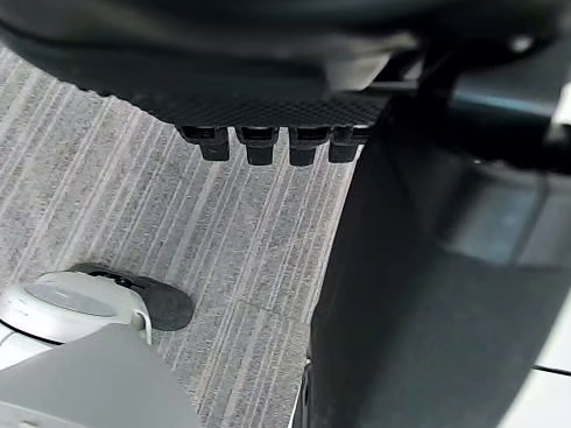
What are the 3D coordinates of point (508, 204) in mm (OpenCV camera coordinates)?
(25, -1, 39)

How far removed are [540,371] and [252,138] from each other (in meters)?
0.283

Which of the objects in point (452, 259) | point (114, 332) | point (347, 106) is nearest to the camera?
point (452, 259)

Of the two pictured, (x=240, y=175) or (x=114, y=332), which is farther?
(x=240, y=175)

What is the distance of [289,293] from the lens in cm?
60.9

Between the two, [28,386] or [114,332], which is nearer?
[28,386]

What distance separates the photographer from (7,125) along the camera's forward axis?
20.46 inches

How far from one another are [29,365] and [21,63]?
0.595 meters

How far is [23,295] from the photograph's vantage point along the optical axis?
23.1cm

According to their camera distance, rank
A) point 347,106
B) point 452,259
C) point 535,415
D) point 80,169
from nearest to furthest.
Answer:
point 452,259
point 347,106
point 535,415
point 80,169

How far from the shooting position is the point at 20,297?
22.7 cm

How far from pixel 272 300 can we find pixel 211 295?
105 mm

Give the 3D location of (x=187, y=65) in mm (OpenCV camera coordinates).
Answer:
(-15, -23, 53)

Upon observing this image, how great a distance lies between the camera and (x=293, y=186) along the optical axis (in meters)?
0.644

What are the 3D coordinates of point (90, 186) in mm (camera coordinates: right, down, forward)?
(-309, -44, 542)

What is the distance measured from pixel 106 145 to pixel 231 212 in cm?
23.0

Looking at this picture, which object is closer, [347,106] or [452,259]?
[452,259]

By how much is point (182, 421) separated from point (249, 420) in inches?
19.04

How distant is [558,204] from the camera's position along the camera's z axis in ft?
0.130

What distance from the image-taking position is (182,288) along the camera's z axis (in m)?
0.557

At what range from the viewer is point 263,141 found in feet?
0.373

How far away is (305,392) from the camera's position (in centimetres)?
7.4

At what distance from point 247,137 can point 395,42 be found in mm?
65
